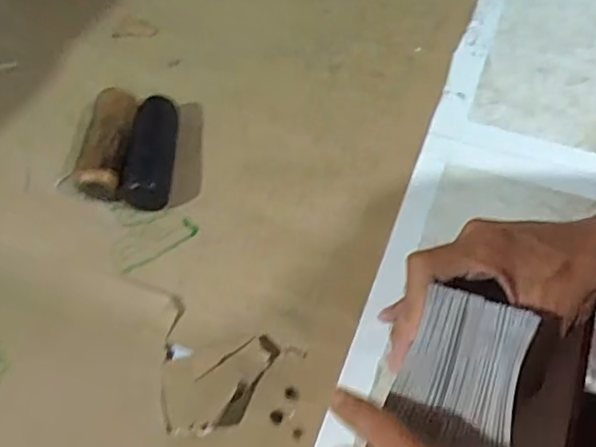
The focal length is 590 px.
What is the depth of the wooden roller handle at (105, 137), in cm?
49.1
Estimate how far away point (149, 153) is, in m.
0.476
